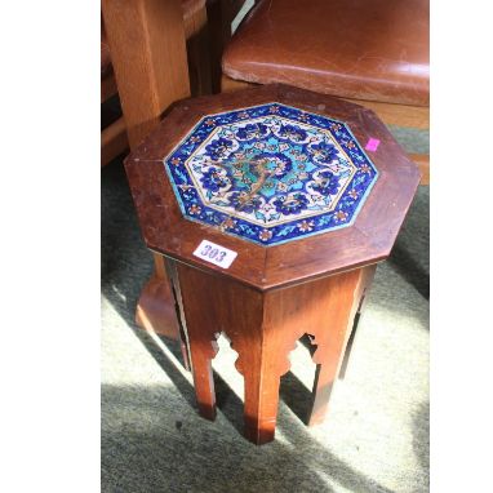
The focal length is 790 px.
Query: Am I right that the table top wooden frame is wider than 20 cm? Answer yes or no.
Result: Yes.
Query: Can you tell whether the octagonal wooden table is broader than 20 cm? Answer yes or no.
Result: Yes.
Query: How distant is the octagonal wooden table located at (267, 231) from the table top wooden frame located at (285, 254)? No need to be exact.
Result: Approx. 3 cm.
